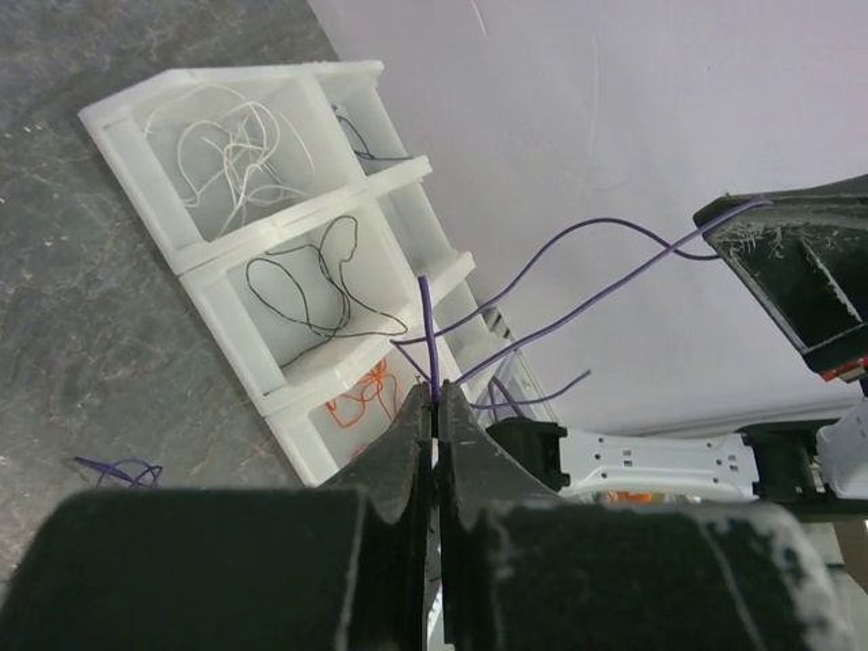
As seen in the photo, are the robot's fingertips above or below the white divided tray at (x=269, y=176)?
below
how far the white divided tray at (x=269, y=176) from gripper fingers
approx. 42.1cm
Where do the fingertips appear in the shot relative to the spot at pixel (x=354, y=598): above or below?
above
